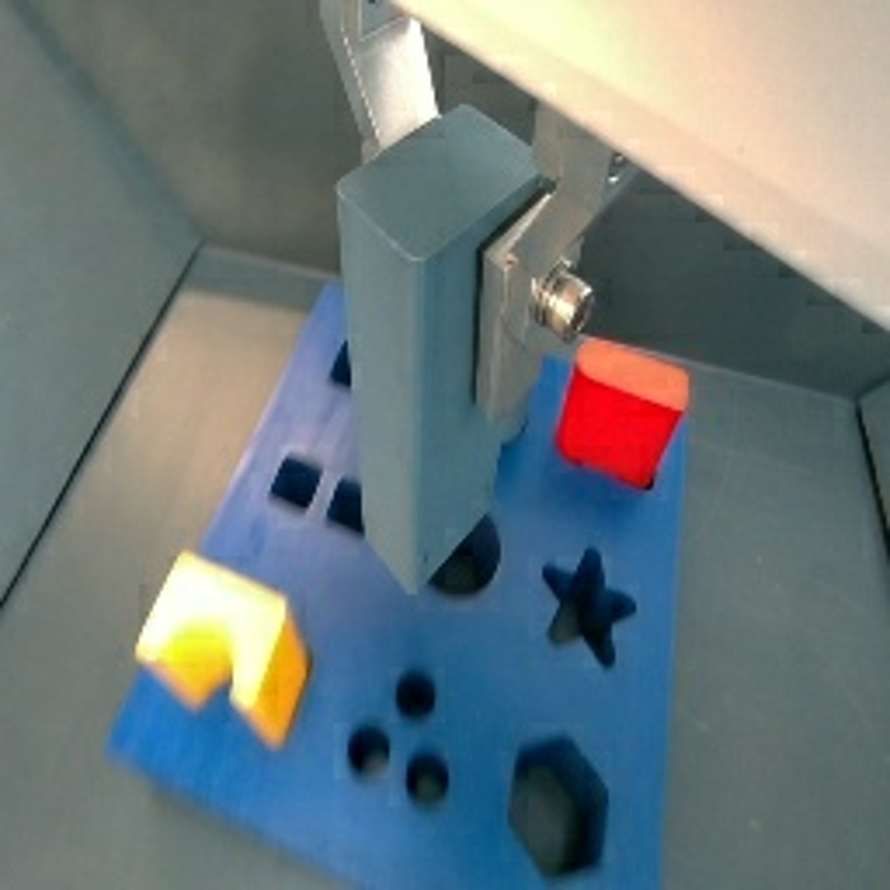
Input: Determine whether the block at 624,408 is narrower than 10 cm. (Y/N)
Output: Y.
